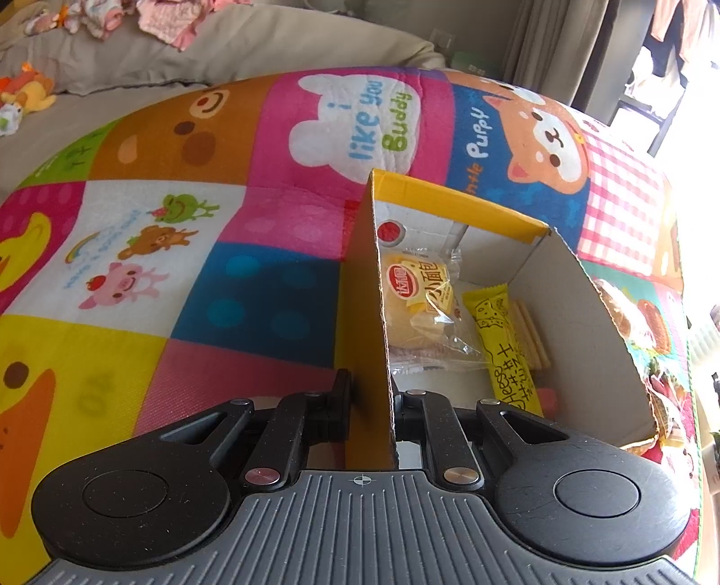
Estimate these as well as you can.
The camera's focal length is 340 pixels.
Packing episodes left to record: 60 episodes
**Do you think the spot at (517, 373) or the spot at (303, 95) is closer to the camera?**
The spot at (517, 373).

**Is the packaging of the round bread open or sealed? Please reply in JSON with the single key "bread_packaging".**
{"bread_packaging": "sealed"}

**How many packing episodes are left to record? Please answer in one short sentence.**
There are 60 episodes left to record.

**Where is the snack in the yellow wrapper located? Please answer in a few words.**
Inside the open cardboard box

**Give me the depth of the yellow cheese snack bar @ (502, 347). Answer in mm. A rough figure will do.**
216mm.

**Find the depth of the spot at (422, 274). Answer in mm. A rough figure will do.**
224mm.

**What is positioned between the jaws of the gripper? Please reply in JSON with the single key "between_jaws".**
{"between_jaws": "wall of the cardboard box"}

